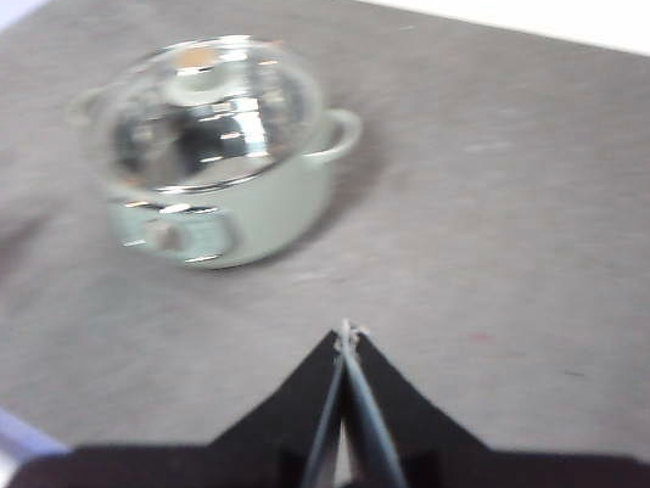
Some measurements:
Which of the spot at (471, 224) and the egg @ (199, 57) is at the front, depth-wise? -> The egg @ (199, 57)
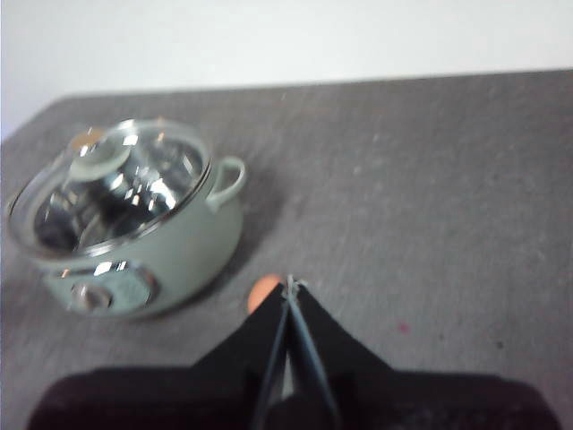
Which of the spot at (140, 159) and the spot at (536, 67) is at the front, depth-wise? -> The spot at (140, 159)
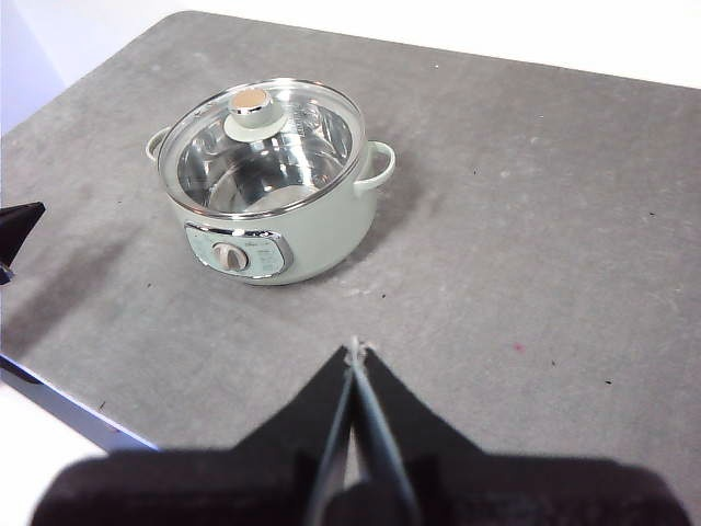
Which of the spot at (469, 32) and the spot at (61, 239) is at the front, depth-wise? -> The spot at (61, 239)
